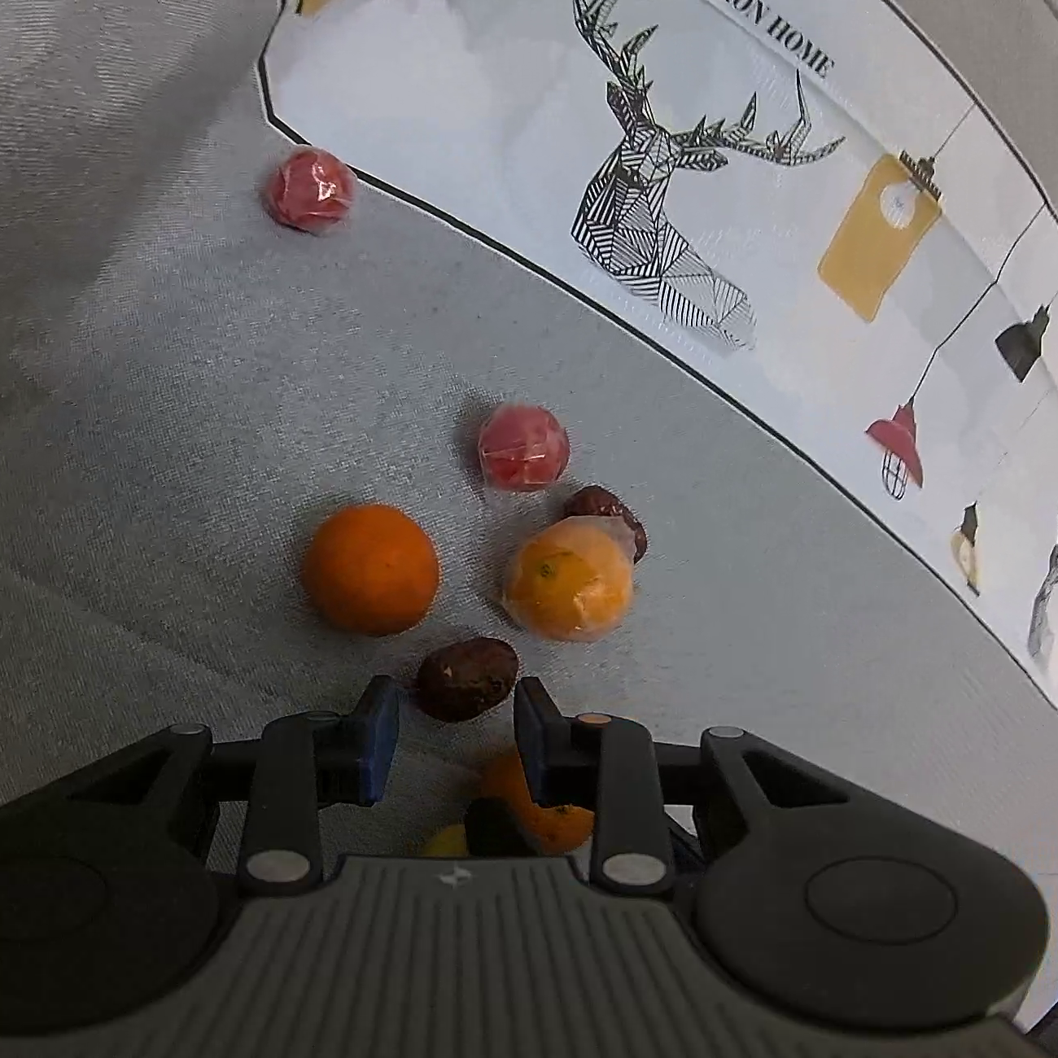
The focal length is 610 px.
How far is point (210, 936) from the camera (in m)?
0.045
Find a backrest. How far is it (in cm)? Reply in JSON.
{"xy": [478, 107], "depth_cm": 25.6}
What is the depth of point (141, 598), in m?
0.154
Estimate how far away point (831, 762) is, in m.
0.251
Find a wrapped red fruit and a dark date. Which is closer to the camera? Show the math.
Wrapped red fruit: at (525, 448), depth ~ 19.4 cm
Dark date: at (468, 678), depth ~ 17.3 cm
Comparison: 17.3 < 19.4
Closer: dark date
